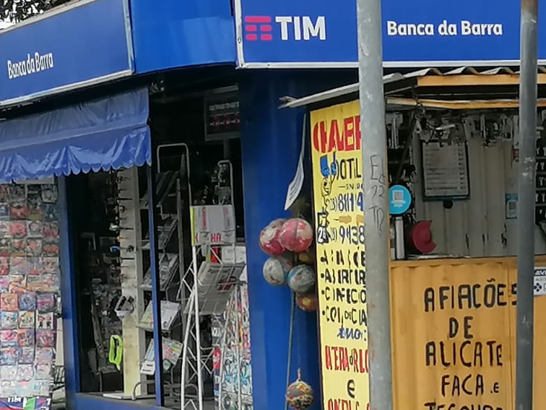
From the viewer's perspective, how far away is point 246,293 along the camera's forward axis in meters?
10.2

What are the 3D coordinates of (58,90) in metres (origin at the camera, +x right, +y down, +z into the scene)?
(-1.61, -0.86, 11.10)

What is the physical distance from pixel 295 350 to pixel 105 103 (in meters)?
2.42

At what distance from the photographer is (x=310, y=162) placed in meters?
9.66

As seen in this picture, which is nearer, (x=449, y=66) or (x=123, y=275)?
(x=449, y=66)

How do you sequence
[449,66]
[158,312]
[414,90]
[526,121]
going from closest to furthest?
[526,121] → [414,90] → [449,66] → [158,312]

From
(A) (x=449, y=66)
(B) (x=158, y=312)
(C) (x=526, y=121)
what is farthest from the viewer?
(B) (x=158, y=312)

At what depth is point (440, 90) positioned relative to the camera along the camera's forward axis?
8.38 m

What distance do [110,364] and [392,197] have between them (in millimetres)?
5133

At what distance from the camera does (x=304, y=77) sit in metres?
9.76

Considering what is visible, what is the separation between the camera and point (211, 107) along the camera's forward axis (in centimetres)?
1098

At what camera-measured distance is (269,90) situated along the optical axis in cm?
975

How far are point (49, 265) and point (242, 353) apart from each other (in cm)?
343

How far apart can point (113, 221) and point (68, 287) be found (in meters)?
0.72

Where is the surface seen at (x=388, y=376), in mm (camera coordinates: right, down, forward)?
(606, 901, 7644)

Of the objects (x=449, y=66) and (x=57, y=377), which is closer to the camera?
(x=449, y=66)

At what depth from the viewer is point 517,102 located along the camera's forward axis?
27.0ft

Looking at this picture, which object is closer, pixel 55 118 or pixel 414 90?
pixel 414 90

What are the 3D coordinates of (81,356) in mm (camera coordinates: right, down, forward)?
(-1733, 1370, 13261)

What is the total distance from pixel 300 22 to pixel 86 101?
8.55 feet

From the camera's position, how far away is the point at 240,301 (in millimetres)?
10281

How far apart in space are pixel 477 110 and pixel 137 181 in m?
3.99

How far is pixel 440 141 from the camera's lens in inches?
383
